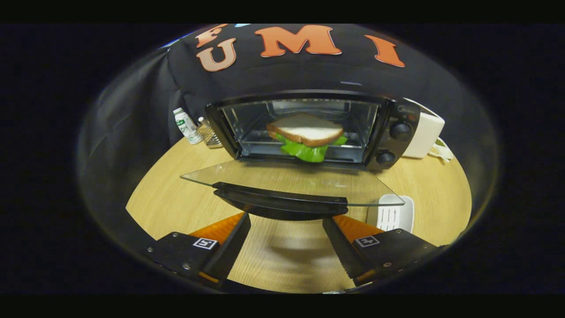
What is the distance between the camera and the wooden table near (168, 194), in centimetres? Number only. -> 30.0
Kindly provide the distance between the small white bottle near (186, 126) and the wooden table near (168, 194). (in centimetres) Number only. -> 30.4
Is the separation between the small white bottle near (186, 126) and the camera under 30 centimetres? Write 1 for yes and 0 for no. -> 0
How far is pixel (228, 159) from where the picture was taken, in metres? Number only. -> 0.370
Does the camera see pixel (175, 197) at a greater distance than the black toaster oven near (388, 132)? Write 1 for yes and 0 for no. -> 1
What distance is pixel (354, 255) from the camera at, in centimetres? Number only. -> 6.5
